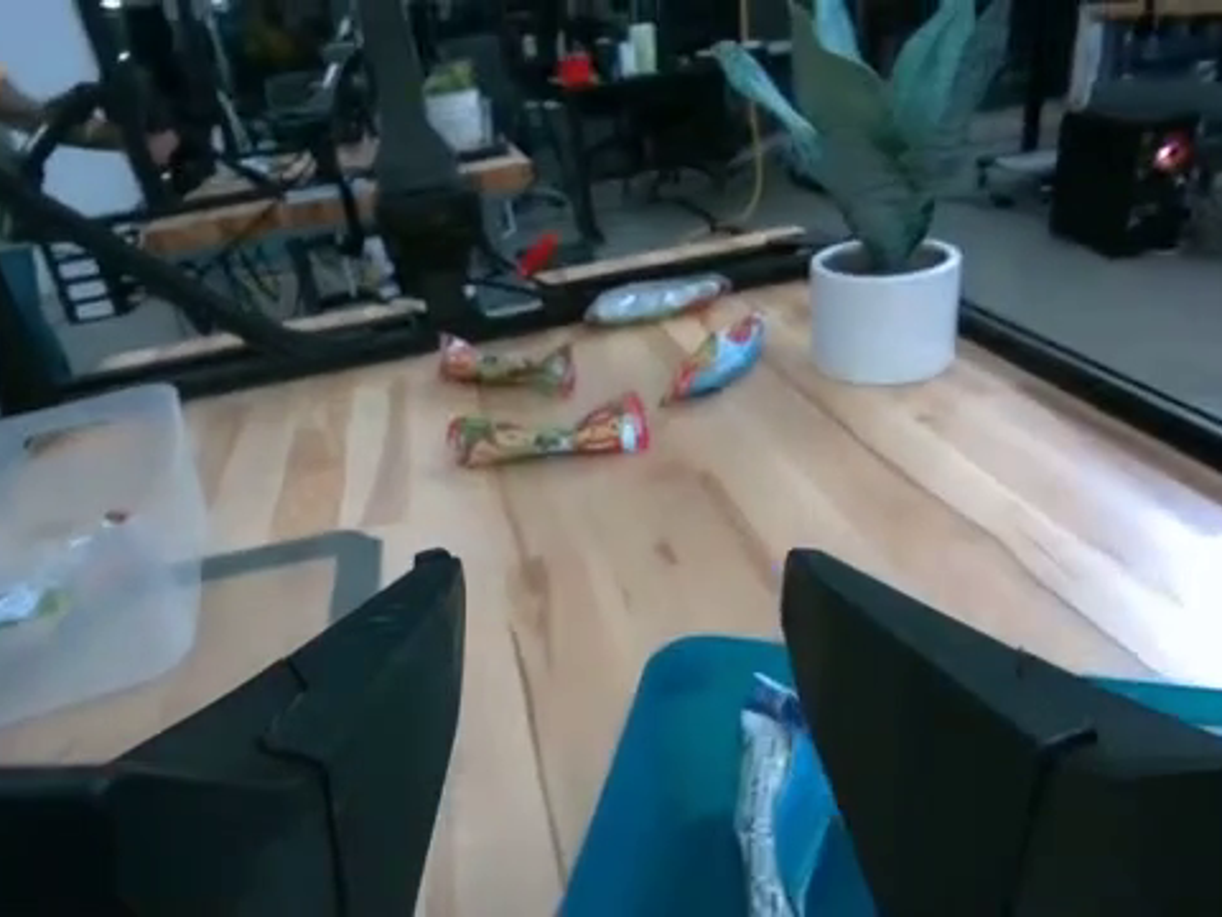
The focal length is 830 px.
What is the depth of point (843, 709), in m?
0.089
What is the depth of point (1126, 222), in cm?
305.9
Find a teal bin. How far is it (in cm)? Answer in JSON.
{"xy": [660, 867], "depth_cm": 25.3}
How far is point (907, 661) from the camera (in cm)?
7.6
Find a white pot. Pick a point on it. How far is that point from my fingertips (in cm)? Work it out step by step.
Where the fingertips would meet: pixel (641, 597), depth ≈ 10.9 cm
White pot: pixel (882, 314), depth ≈ 52.7 cm
Ahead = object depth − fingertip depth = 52.7 − 10.9 = 41.8 cm
Right of the fingertips ≈ 19.4 cm
Down from the fingertips ≈ -10.9 cm
Total distance = √(ahead² + right² + down²) = √(41.8² + 19.4² + (-10.9)²) = 47.4 cm
